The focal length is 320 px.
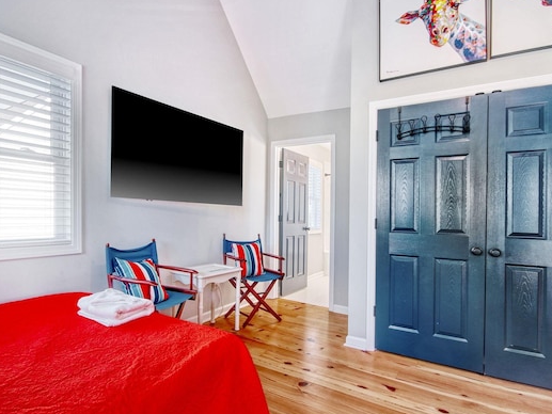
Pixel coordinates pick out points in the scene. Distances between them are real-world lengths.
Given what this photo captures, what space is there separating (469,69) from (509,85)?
312mm

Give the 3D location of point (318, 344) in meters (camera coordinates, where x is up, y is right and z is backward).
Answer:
(-1.28, 0.39, -3.01)

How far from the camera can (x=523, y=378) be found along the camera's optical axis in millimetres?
2416

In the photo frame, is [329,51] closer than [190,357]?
No

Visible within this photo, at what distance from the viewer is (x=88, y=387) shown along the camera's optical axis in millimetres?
944

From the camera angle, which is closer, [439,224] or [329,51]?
[439,224]

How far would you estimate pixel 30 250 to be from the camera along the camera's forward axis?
1963mm

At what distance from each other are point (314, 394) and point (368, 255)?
1.26m

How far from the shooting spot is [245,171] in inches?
159

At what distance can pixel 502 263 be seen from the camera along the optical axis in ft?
8.15

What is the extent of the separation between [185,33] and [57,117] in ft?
5.41

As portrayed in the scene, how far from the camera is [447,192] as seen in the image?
2.66 m

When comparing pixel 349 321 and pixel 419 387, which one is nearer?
pixel 419 387

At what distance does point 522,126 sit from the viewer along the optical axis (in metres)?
2.44

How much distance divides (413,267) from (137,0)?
10.7 feet

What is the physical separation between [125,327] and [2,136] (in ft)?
4.75

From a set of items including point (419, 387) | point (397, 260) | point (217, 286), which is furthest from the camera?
point (217, 286)

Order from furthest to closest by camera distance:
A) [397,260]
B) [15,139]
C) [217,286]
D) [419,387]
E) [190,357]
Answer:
[217,286] → [397,260] → [419,387] → [15,139] → [190,357]

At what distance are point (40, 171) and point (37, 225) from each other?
0.36 m

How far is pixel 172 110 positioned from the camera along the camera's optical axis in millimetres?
2803

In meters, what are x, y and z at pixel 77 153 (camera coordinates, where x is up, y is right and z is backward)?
(0.39, -1.42, -2.22)

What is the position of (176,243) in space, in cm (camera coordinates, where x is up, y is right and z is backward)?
(-36, -99, -312)

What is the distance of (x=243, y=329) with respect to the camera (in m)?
3.30
